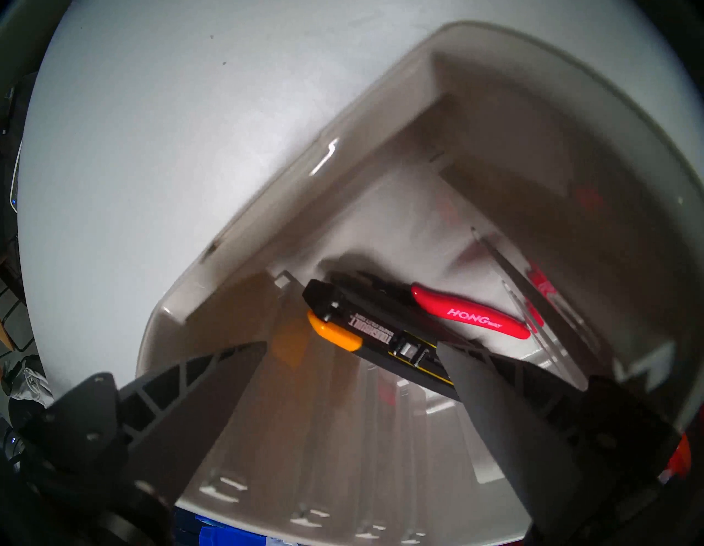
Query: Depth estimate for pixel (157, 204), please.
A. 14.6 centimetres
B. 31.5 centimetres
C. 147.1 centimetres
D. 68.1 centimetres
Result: A
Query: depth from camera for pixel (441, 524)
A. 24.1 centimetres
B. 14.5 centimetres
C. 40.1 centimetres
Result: B
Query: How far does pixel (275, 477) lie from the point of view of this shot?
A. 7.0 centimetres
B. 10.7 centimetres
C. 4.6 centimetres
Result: B
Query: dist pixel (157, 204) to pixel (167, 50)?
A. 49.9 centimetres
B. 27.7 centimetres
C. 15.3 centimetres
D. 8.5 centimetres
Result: D
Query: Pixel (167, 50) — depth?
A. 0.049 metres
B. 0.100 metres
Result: B
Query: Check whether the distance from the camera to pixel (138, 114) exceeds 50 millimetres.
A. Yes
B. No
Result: A
